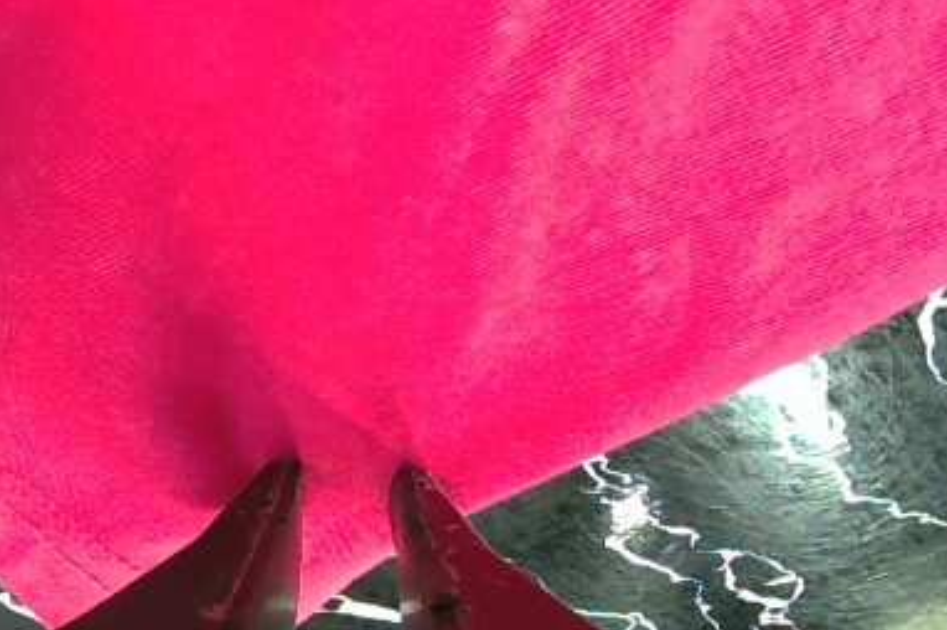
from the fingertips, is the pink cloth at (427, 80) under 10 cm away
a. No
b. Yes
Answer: b.
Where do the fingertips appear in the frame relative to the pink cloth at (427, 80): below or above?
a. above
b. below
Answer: b.
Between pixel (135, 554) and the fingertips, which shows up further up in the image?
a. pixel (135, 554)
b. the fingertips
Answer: b.
